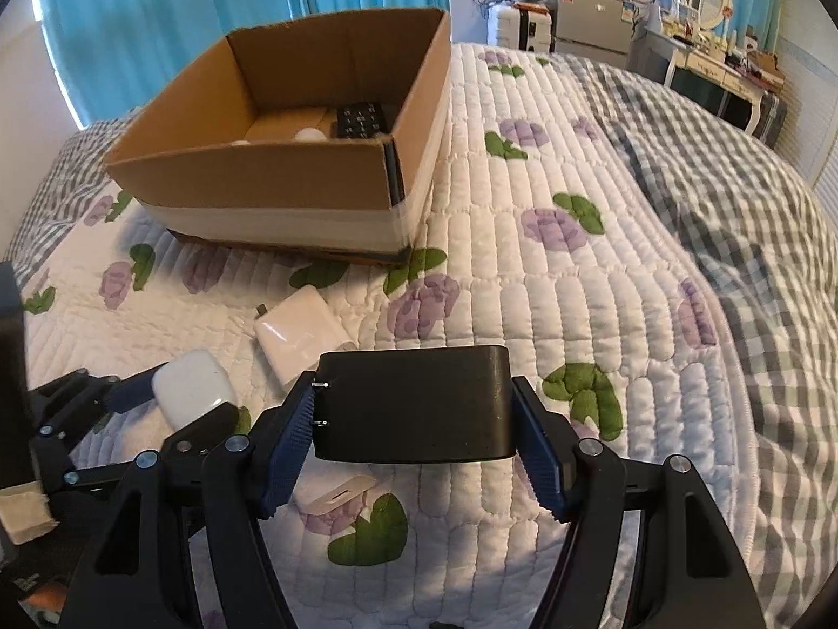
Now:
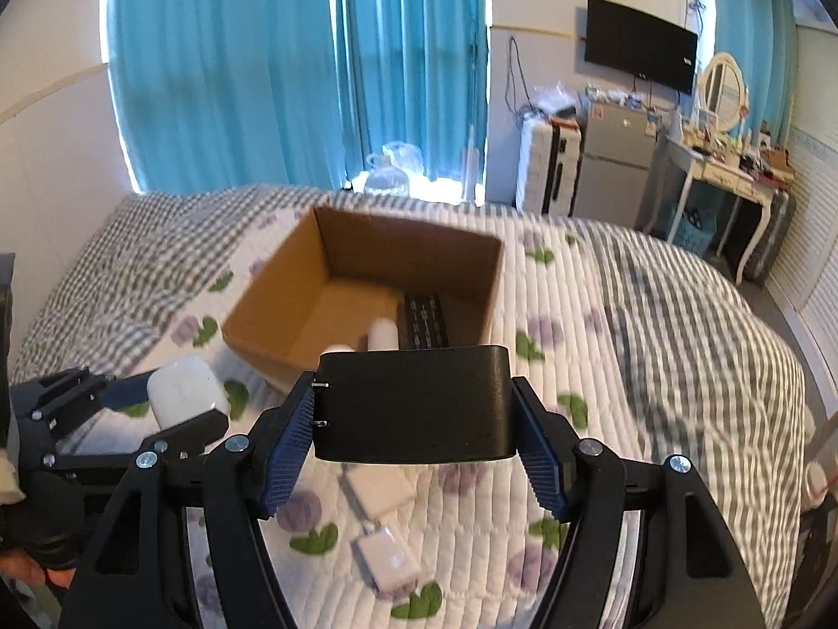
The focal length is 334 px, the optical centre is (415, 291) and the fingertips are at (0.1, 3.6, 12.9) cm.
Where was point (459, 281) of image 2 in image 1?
[402, 76]
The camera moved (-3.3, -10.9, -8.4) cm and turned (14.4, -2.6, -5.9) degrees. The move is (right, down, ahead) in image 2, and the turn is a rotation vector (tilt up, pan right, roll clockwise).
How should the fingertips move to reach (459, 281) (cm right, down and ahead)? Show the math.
Same point in image 1: (402, 76)
Lens distortion: too large to triangulate
Estimated depth ≈ 38.7 cm
Right of the camera = (x − centre x) × depth / focal length = (459 − 415) × 38.7 / 334 = 5.1 cm
Down from the camera = (y − centre y) × depth / focal length = (281 − 291) × 38.7 / 334 = -1.2 cm
From the fingertips = (right, down, depth) − fingertips = (5.1, -1.2, 38.7) − (0.1, 3.6, 12.9) = (5.0, -4.8, 25.8) cm
Between the fingers? no
